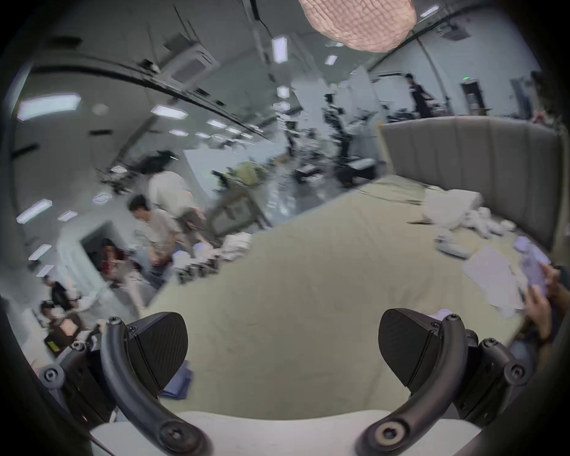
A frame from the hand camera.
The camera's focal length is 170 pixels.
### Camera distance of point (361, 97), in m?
Roughly 2.336 meters from the viewpoint.

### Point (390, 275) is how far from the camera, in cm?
The camera is 43.3 centimeters from point (390, 275).

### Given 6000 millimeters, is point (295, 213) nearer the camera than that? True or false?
true

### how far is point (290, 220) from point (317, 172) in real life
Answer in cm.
My estimate is 302.7 centimeters.

